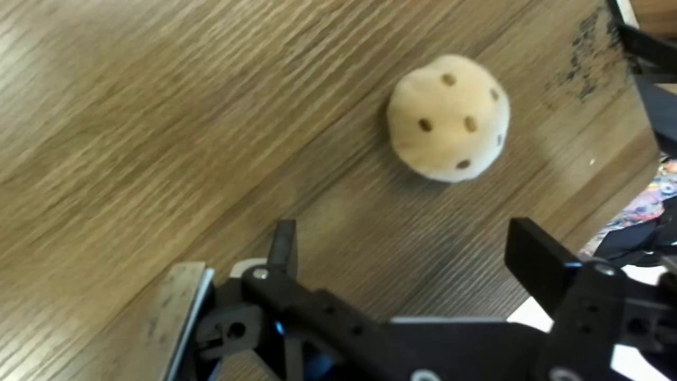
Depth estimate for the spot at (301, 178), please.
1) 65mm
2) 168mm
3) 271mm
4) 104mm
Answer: 2)
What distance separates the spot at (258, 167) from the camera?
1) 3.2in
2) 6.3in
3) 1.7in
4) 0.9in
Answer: 2)
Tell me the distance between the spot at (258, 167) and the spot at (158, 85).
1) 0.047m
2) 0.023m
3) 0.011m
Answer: 1)
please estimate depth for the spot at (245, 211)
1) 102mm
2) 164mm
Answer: 2)
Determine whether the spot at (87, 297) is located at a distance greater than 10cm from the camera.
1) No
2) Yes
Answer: 2)
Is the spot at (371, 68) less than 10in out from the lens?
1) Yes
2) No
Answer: 1)
